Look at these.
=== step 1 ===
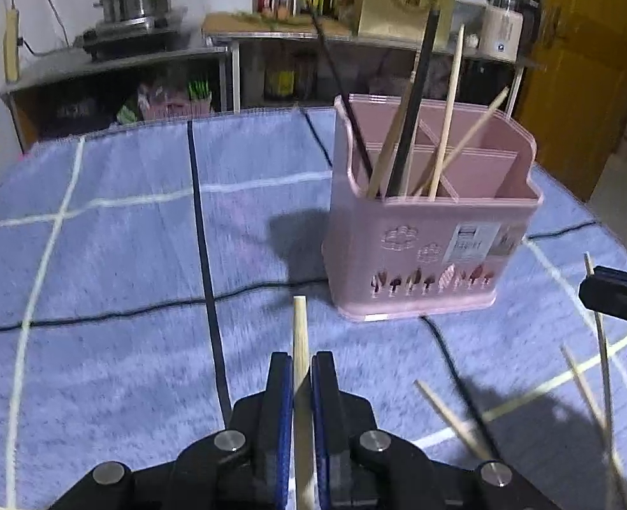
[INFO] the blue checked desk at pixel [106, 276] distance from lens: 306mm.
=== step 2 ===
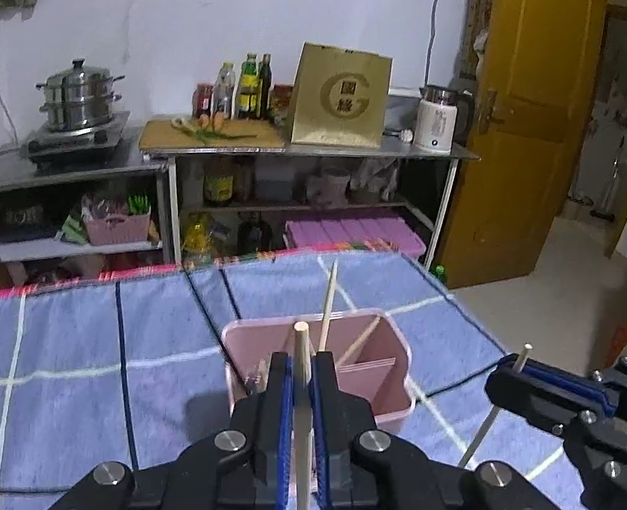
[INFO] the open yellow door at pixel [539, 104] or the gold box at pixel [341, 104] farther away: The open yellow door.
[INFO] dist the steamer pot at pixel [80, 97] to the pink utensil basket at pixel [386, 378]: 1188mm.
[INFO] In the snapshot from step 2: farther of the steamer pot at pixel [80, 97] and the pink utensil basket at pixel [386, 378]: The steamer pot.
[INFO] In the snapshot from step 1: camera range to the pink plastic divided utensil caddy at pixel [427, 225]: 247mm.
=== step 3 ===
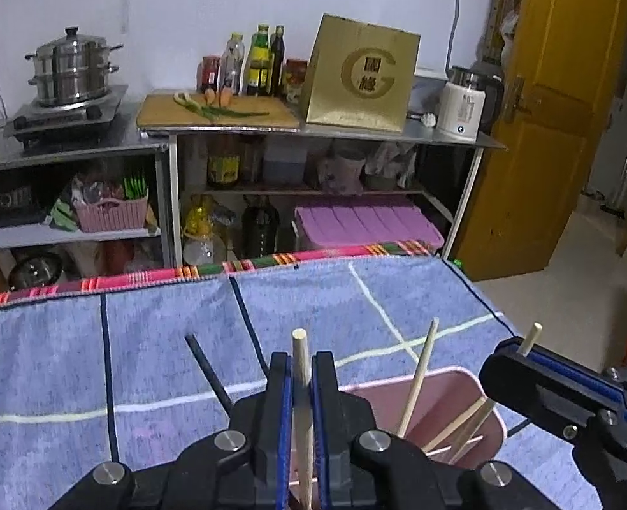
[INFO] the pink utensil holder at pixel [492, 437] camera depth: 211mm.
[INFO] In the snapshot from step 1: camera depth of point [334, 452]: 77mm.
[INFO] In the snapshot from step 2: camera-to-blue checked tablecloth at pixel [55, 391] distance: 364mm.
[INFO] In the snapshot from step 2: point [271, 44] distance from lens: 1383mm.
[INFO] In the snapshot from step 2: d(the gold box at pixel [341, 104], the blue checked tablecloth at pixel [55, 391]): 1075mm.
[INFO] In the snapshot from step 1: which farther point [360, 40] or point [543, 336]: Point [360, 40].
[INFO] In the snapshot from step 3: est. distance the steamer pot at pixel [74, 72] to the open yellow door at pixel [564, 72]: 1752mm.
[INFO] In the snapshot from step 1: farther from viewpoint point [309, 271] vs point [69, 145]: Point [69, 145].
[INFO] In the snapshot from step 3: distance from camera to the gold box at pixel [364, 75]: 996mm.
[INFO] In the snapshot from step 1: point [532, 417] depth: 238mm.
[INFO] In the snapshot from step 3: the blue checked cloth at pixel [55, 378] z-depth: 321mm.
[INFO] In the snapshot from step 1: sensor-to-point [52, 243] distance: 330mm.
